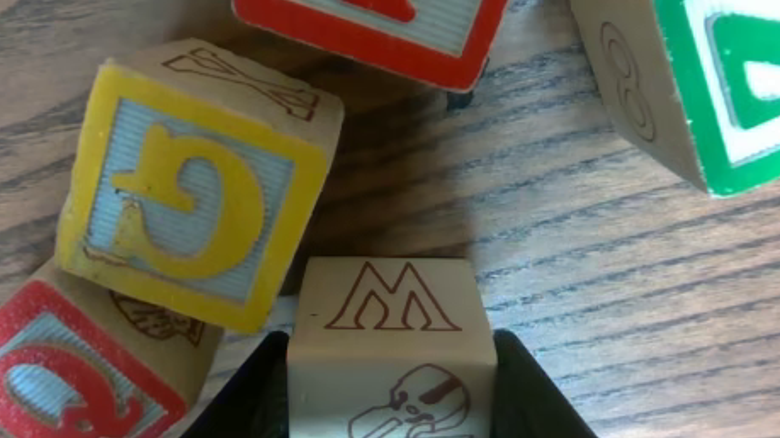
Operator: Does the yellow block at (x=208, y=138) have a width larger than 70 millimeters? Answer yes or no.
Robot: no
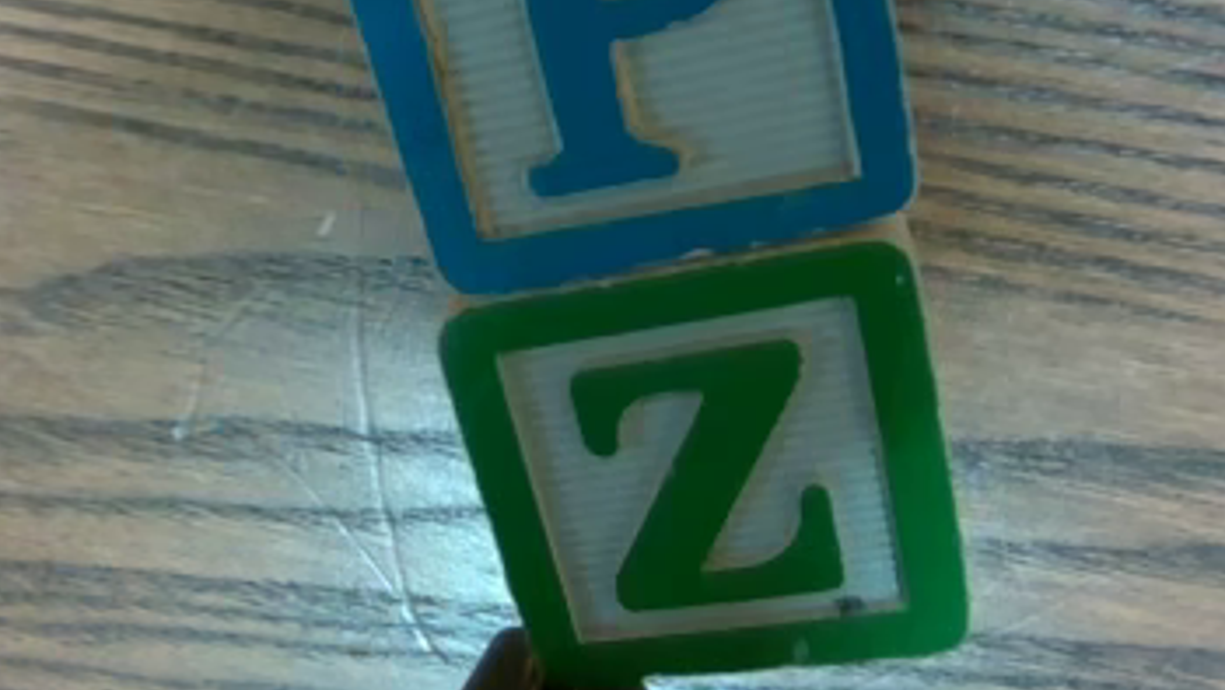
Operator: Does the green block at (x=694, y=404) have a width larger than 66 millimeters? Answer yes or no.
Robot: no
